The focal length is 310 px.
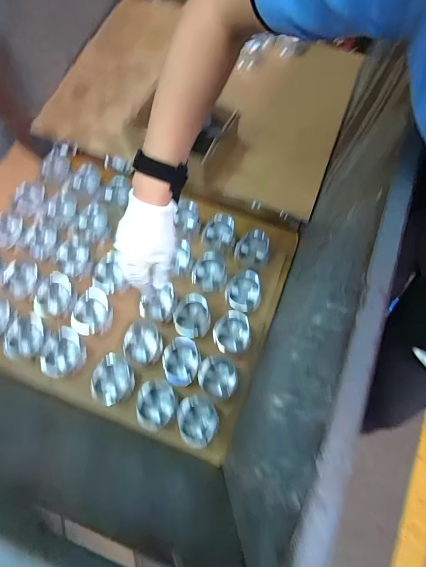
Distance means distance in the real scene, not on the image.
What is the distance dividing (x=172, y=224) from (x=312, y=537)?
33.1cm

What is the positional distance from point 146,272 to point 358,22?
1.059 ft

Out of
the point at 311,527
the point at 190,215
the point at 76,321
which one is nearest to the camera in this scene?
the point at 311,527

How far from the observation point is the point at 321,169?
77.5 centimetres

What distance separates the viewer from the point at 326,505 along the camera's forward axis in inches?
8.11

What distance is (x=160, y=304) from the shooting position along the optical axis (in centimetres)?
62.6

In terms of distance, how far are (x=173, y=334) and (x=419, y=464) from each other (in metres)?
0.81

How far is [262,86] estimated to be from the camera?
0.66 metres

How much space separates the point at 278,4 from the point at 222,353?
509mm

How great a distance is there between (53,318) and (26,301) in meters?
0.06

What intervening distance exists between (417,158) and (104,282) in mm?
547

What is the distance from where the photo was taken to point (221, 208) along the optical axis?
28.37 inches

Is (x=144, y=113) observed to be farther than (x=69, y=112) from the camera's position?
No

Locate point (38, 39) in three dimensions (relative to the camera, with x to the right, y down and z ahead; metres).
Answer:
(-0.408, -0.571, 0.731)

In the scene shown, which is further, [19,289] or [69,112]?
[69,112]

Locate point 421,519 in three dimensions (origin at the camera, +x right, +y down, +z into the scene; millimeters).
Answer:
(528, 597, 780)

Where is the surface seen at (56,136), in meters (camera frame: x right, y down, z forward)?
(-0.365, -0.344, 0.725)

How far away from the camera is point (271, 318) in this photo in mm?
643

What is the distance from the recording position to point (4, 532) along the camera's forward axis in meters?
0.21

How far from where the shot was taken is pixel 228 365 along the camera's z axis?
1.946 feet

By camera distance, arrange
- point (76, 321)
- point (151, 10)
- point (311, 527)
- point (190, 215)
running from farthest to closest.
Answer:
1. point (151, 10)
2. point (190, 215)
3. point (76, 321)
4. point (311, 527)

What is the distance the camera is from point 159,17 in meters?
0.84
